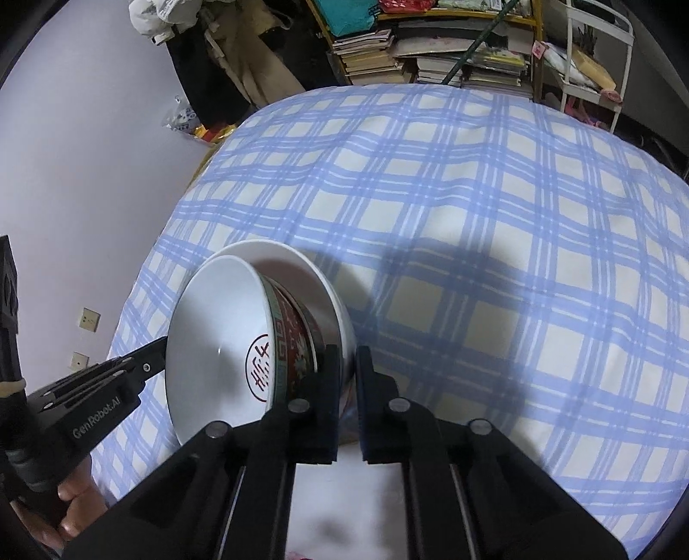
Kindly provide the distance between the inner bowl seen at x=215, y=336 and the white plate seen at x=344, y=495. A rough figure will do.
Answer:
133 mm
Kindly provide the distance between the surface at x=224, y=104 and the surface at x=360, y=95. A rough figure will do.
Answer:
742 mm
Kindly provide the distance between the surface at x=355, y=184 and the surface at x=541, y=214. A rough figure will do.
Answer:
153 mm
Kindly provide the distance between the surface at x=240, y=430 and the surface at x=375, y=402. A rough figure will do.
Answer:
45 mm
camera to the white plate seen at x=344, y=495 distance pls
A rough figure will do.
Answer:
126 mm
